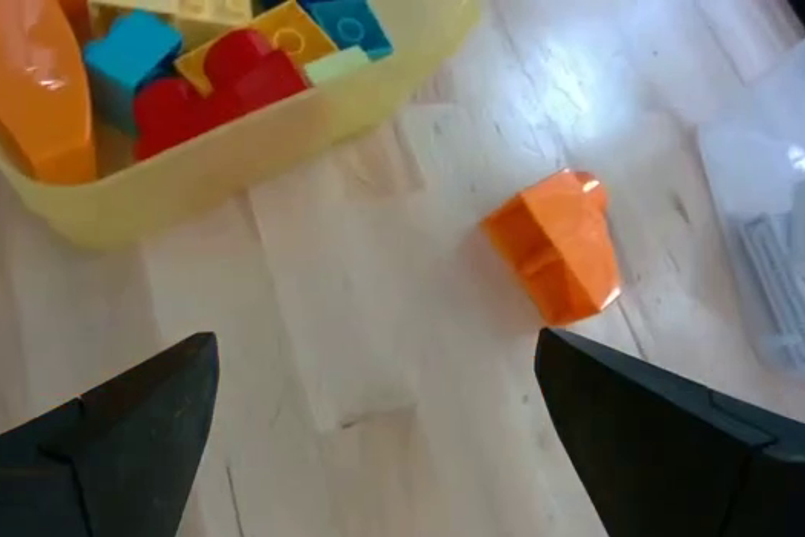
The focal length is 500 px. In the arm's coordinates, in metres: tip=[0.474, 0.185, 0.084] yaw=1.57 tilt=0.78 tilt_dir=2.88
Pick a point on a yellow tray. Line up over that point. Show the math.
Yellow tray: pixel (152, 192)
Going straight down, the gripper lands at: (310, 410)
Error right in the picture ≈ -0.061 m
Error up in the picture ≈ 0.058 m
Picture right, in the arm's axes = (cos(yaw), sin(yaw)) = (cos(1.57), sin(1.57)) = (0.001, 1.000)
Picture up, in the arm's axes = (-sin(yaw), cos(yaw)) = (-1.000, 0.001)
Move = error right × picture right + error up × picture up = -0.061 × (0.001, 1.000) + 0.058 × (-1.000, 0.001) = (-0.058, -0.061) m
Goal = tip + move = (0.474, 0.185) + (-0.058, -0.061) = (0.416, 0.124) m
Distance to move = √((-0.058)² + (-0.061)²) = 0.084 m
Already lined up (within 0.02 m)? 0.084 ≥ 0.02, so no
